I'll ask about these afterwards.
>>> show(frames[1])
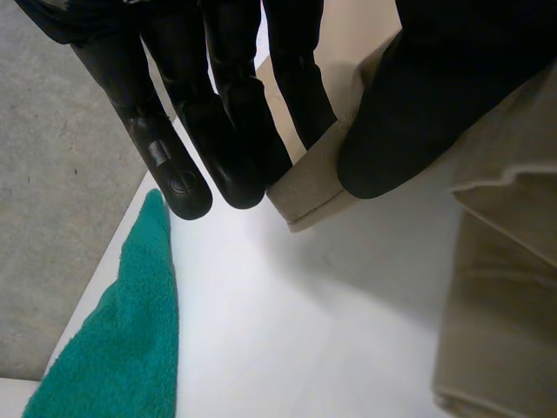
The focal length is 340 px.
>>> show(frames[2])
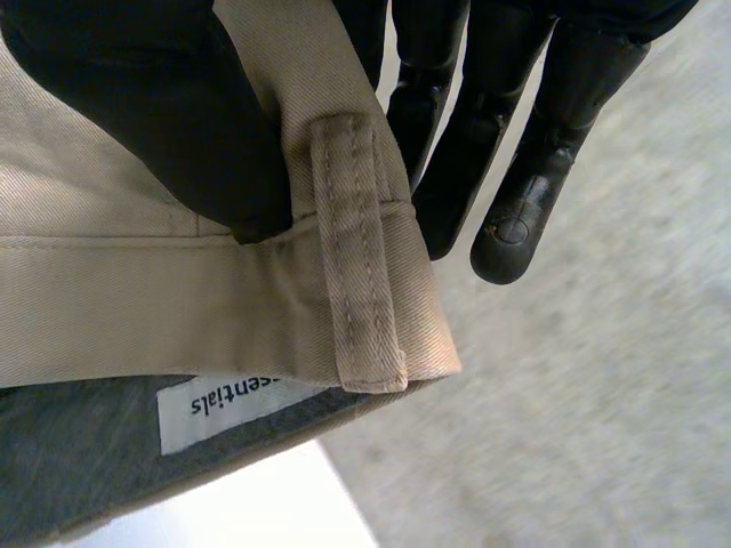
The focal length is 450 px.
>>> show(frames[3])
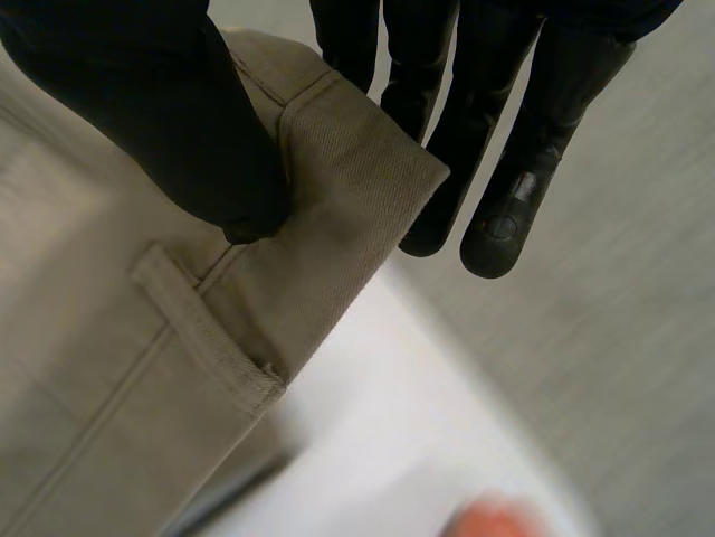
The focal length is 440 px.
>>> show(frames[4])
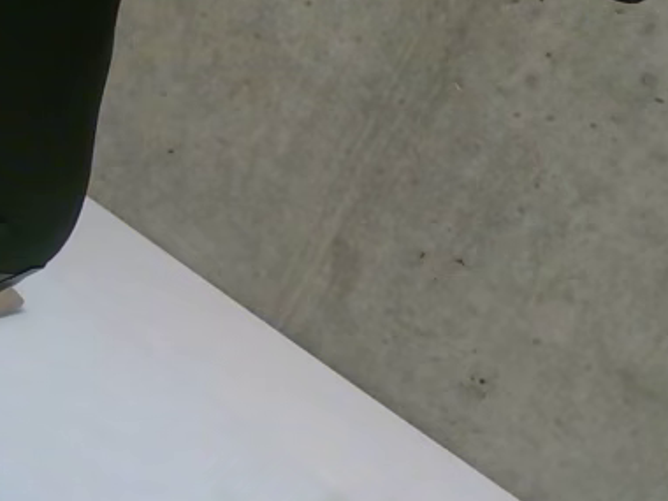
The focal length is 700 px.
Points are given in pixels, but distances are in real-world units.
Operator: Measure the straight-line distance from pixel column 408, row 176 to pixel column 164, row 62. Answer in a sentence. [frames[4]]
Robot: The distance separating pixel column 408, row 176 and pixel column 164, row 62 is roughly 0.316 m.
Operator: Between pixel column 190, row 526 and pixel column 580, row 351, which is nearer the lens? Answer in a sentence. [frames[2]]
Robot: Between pixel column 580, row 351 and pixel column 190, row 526, the one that comes first in depth is pixel column 190, row 526.
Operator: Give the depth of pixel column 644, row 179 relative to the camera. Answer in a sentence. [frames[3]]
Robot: The estimated depth of pixel column 644, row 179 from the camera is 0.502 m.
